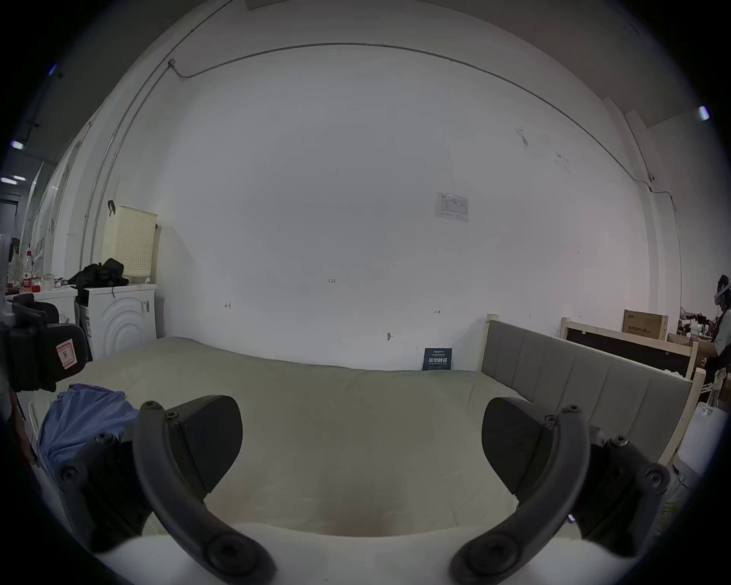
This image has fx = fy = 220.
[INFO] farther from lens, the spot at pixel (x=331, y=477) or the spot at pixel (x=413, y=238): the spot at pixel (x=413, y=238)
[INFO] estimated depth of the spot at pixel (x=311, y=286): 115.5 cm
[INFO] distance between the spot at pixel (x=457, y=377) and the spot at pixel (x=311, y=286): 92.5 cm
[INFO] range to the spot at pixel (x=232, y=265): 112.8 cm
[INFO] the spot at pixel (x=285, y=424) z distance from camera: 55.9 cm
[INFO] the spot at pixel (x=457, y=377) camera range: 103.2 cm
